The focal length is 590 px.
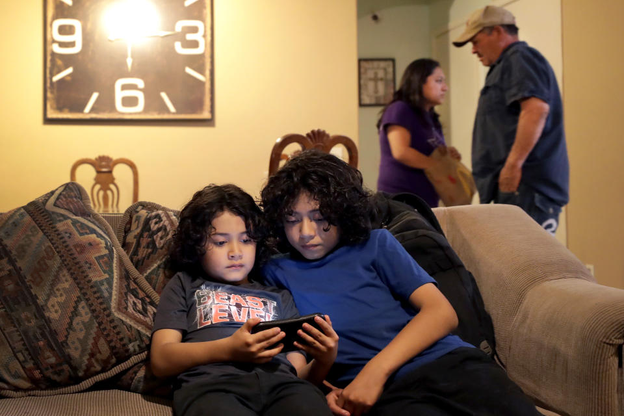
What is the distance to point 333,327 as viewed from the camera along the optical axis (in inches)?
51.6

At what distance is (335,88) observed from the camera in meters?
4.02

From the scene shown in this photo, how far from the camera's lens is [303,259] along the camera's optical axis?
4.77 feet

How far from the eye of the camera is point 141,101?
3.88 metres

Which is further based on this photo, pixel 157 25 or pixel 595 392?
pixel 157 25

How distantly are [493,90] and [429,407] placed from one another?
2258mm

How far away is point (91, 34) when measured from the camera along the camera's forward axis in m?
3.88

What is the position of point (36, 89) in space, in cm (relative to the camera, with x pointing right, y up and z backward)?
(-180, 78, -386)

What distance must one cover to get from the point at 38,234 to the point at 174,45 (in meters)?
2.75

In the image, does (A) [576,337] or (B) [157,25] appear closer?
(A) [576,337]

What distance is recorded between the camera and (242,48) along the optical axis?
3.96 meters

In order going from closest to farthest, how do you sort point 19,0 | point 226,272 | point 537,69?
point 226,272 → point 537,69 → point 19,0

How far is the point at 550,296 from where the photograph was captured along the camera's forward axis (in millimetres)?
1372

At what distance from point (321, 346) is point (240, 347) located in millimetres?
160

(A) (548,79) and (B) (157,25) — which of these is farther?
(B) (157,25)

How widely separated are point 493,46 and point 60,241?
243cm

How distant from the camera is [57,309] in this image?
53.2 inches

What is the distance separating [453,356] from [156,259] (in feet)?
2.54

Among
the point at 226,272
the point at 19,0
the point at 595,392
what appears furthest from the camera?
the point at 19,0

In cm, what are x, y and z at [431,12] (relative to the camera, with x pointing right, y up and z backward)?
(118, 193, -580)

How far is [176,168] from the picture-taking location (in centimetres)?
395

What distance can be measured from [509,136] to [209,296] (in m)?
2.21

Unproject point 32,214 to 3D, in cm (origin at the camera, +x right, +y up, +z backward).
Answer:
(-70, -2, -147)
